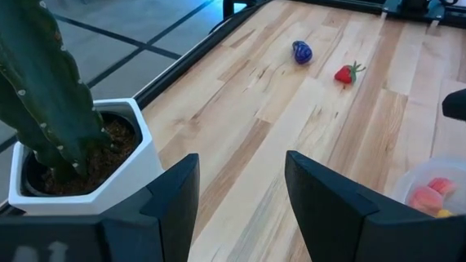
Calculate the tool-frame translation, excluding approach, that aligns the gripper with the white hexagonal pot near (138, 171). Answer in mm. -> left by 87 mm; down by 83 mm
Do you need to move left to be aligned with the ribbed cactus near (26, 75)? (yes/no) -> yes
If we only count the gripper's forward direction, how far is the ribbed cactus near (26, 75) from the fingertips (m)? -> 0.076 m
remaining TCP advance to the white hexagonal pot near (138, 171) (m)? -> 0.128 m
